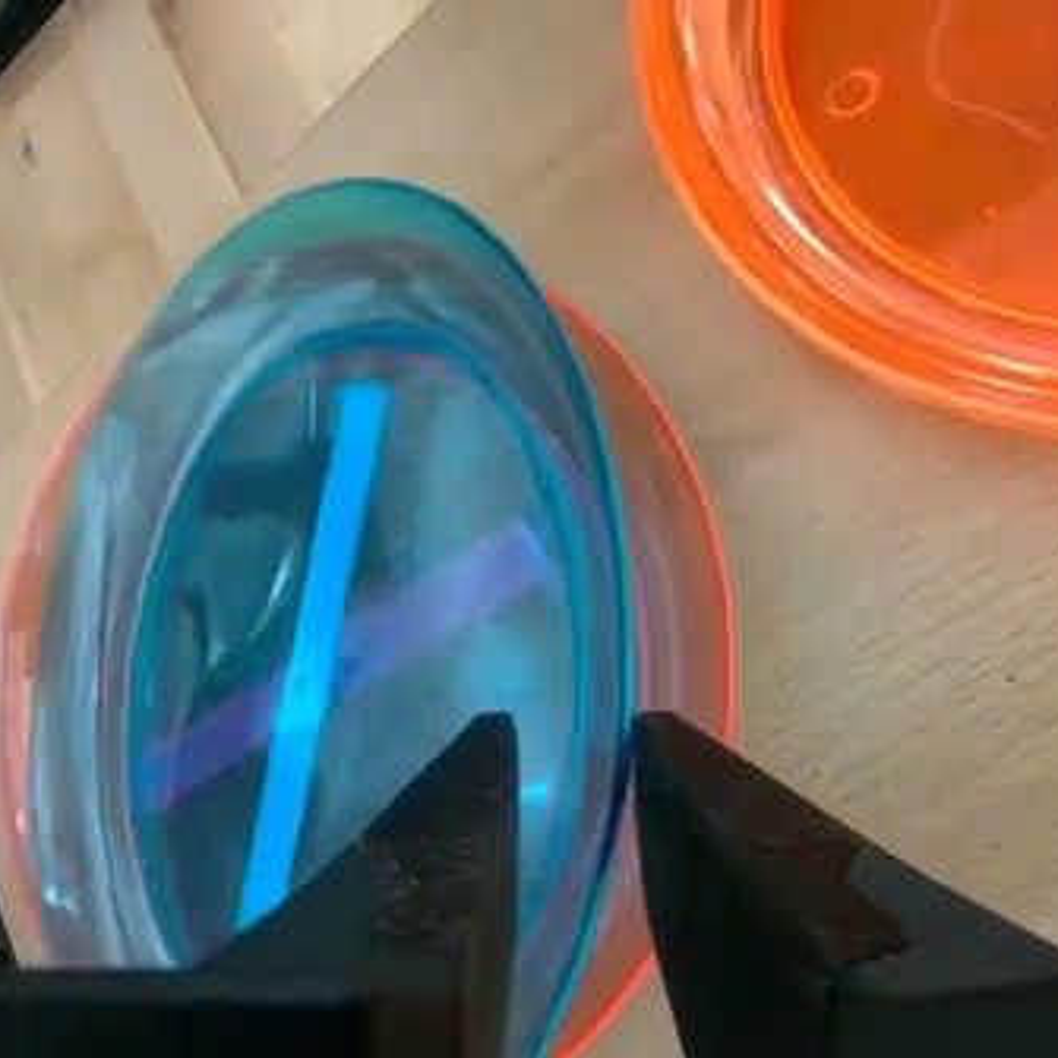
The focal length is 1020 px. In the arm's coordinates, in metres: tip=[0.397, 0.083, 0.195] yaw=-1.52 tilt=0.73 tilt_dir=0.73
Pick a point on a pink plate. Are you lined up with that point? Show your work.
Pink plate: at (680, 633)
Spot straight below the gripper: (736, 754)
Offset right in the picture: about -0.005 m
Offset up in the picture: about 0.018 m
Picture right, in the arm's axes = (cos(yaw), sin(yaw)) = (cos(-1.52), sin(-1.52)) = (0.051, -0.999)
Picture up, in the arm's axes = (-sin(yaw), cos(yaw)) = (0.999, 0.051)
Move = offset right * picture right + offset up * picture up = -0.005 * (0.051, -0.999) + 0.018 * (0.999, 0.051) = (0.018, 0.006) m
Target = tip + move = (0.397, 0.083) + (0.018, 0.006) = (0.415, 0.089) m
Length of the move = sqrt(0.018^2 + 0.006^2) = 0.019 m
Lined up (within 0.02 m)? 0.019 < 0.02, so yes
